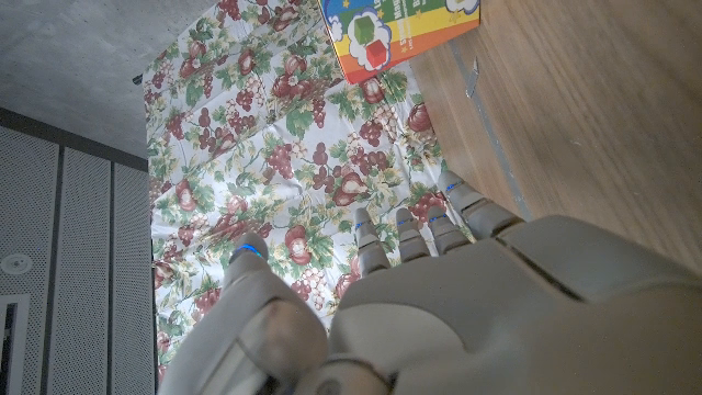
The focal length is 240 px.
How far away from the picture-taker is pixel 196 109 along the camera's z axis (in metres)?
0.751

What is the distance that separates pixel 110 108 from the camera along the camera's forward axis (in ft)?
3.576

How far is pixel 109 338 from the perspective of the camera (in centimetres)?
102.2

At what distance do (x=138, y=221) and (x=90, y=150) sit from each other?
380 mm

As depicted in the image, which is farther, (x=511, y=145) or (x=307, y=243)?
(x=307, y=243)

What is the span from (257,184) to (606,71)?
66.0cm

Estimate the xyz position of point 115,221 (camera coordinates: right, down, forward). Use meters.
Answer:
(-1.161, 0.052, 1.195)

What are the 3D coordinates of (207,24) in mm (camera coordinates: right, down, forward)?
(-486, -572, 818)

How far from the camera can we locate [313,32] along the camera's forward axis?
2.297ft

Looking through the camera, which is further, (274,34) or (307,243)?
(274,34)

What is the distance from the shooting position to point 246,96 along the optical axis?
0.718 metres

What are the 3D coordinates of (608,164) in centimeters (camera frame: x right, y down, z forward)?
(13.6, -2.2, 12.9)

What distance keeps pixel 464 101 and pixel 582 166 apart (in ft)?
0.635

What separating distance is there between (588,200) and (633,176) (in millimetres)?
37

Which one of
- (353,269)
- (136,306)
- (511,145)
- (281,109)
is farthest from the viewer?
(136,306)

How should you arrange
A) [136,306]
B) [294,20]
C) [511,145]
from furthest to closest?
1. [136,306]
2. [294,20]
3. [511,145]

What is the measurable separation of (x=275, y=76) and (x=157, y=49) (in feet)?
1.928

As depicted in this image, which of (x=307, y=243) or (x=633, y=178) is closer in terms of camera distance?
(x=633, y=178)

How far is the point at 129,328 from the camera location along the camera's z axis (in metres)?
1.089

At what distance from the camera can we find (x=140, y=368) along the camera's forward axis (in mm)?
1069

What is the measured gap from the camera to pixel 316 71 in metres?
0.679

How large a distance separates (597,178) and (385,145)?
18.27 inches

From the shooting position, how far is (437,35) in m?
0.218
